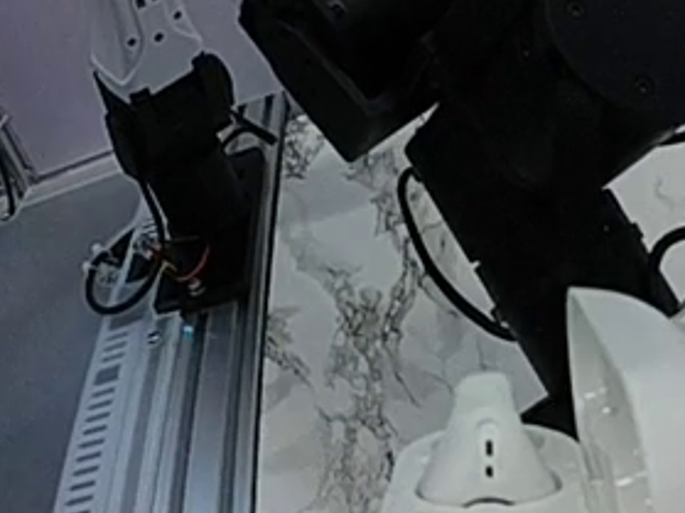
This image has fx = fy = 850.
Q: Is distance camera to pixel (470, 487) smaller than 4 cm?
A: nope
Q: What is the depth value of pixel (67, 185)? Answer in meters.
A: roughly 0.818 m
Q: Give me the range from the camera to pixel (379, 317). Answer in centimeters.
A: roughly 49.5 cm
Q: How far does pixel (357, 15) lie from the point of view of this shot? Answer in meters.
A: roughly 0.270 m
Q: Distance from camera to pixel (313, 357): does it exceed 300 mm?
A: yep
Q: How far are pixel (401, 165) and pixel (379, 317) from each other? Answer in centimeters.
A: roughly 17.5 cm
